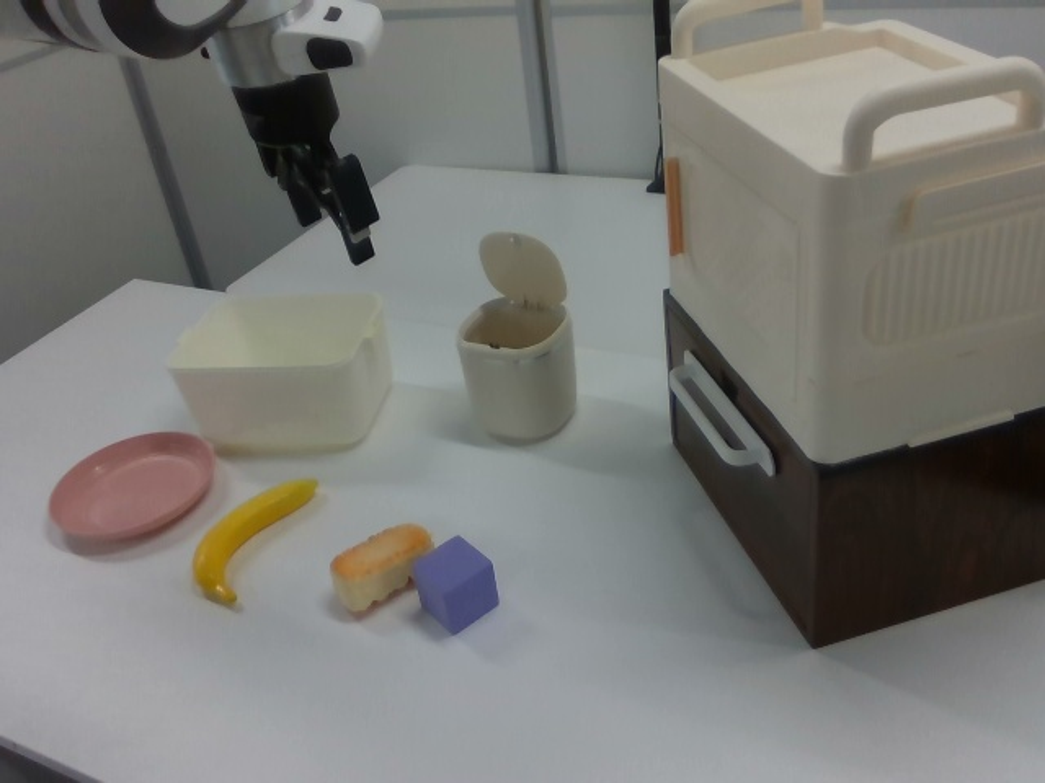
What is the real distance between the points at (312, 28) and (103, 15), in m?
0.15
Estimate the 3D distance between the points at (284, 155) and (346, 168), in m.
0.08
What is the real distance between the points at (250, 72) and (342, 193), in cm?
11.1
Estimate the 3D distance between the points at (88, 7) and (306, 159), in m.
0.21
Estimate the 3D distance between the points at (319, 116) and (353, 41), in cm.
7.8
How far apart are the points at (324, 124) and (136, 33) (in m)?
0.18
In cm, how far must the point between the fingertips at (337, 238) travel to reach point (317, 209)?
4.5
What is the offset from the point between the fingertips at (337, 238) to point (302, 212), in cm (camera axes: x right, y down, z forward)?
-3.4, -2.6, 1.6
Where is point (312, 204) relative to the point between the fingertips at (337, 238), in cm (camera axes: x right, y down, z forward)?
-2.6, -3.4, 1.9
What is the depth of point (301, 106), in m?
0.77
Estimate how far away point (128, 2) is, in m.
0.61
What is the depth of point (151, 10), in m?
0.62
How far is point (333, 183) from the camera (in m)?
0.78
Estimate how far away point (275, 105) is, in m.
0.76
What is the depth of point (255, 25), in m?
0.71
